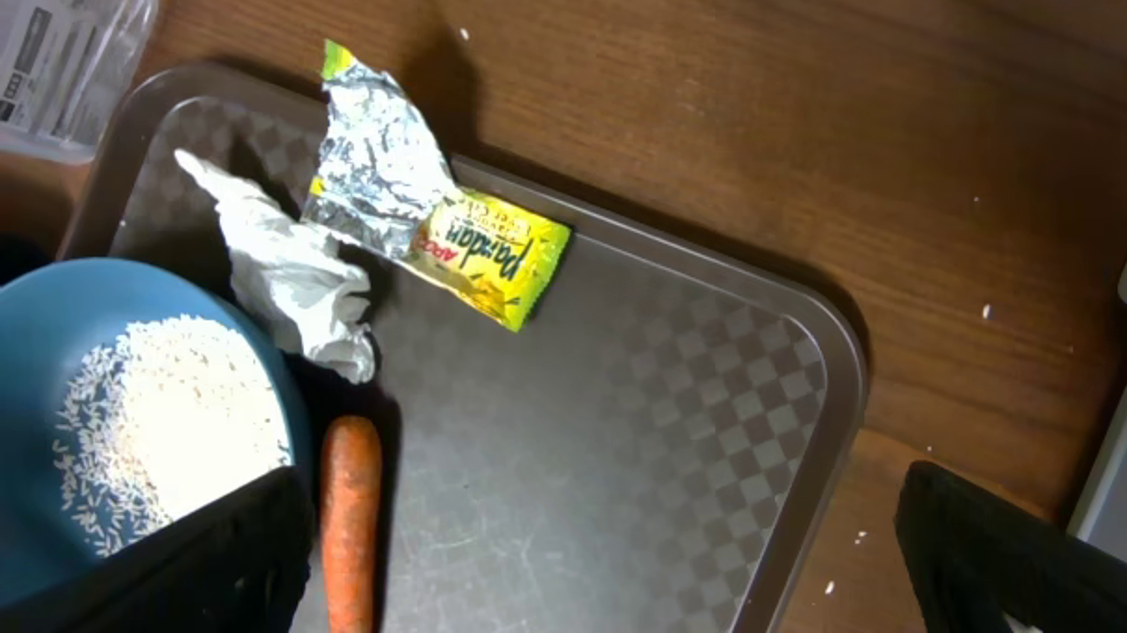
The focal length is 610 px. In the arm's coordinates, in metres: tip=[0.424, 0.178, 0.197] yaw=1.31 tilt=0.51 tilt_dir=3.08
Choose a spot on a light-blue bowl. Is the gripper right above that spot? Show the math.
Light-blue bowl: pixel (71, 304)
Going straight down, the gripper lands at: (639, 398)
Offset right in the image ≈ -0.285 m
Offset up in the image ≈ 0.045 m
Image right, in the arm's axes = (cos(yaw), sin(yaw)) = (cos(1.31), sin(1.31)) = (0.258, 0.966)
Image up, in the arm's axes = (-sin(yaw), cos(yaw)) = (-0.966, 0.258)
Move = offset right × image right + offset up × image up = -0.285 × (0.258, 0.966) + 0.045 × (-0.966, 0.258) = (-0.117, -0.264) m
New position = tip + move = (0.424, 0.178) + (-0.117, -0.264) = (0.307, -0.086) m
Distance to move = √((-0.117)² + (-0.264)²) = 0.289 m
Lined up (within 0.02 m)? 0.289 ≥ 0.02, so no
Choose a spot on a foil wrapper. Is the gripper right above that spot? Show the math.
Foil wrapper: pixel (382, 183)
Going straight down, the gripper lands at: (639, 398)
Offset right in the image ≈ -0.122 m
Offset up in the image ≈ 0.103 m
Image right, in the arm's axes = (cos(yaw), sin(yaw)) = (cos(1.31), sin(1.31)) = (0.258, 0.966)
Image up, in the arm's axes = (-sin(yaw), cos(yaw)) = (-0.966, 0.258)
Move = offset right × image right + offset up × image up = -0.122 × (0.258, 0.966) + 0.103 × (-0.966, 0.258) = (-0.131, -0.091) m
New position = tip + move = (0.424, 0.178) + (-0.131, -0.091) = (0.293, 0.087) m
Distance to move = √((-0.131)² + (-0.091)²) = 0.160 m
Lined up (within 0.02 m)? 0.160 ≥ 0.02, so no
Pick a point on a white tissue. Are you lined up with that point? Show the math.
White tissue: pixel (295, 285)
Going straight down, the gripper lands at: (639, 398)
Offset right in the image ≈ -0.164 m
Offset up in the image ≈ 0.053 m
Image right, in the arm's axes = (cos(yaw), sin(yaw)) = (cos(1.31), sin(1.31)) = (0.258, 0.966)
Image up, in the arm's axes = (-sin(yaw), cos(yaw)) = (-0.966, 0.258)
Move = offset right × image right + offset up × image up = -0.164 × (0.258, 0.966) + 0.053 × (-0.966, 0.258) = (-0.094, -0.145) m
New position = tip + move = (0.424, 0.178) + (-0.094, -0.145) = (0.330, 0.033) m
Distance to move = √((-0.094)² + (-0.145)²) = 0.173 m
Lined up (within 0.02 m)? 0.173 ≥ 0.02, so no
